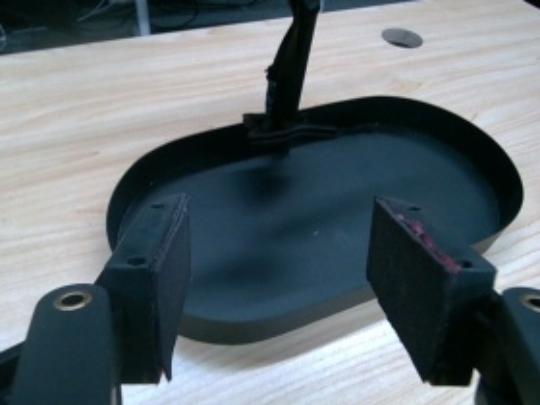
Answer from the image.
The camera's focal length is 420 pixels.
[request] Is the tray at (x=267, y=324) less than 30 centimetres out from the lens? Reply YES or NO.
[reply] YES
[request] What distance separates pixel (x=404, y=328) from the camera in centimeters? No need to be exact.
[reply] about 9 centimetres
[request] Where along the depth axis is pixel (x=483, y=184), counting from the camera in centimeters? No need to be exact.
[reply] about 35 centimetres
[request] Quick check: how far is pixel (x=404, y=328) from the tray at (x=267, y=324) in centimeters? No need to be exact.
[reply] about 14 centimetres
